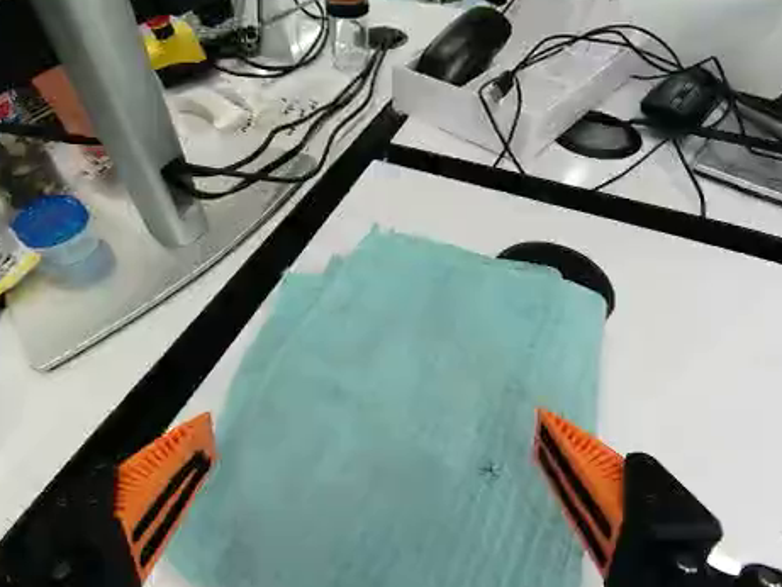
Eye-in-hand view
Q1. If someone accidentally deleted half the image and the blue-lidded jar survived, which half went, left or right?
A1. right

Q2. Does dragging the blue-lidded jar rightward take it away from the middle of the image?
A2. no

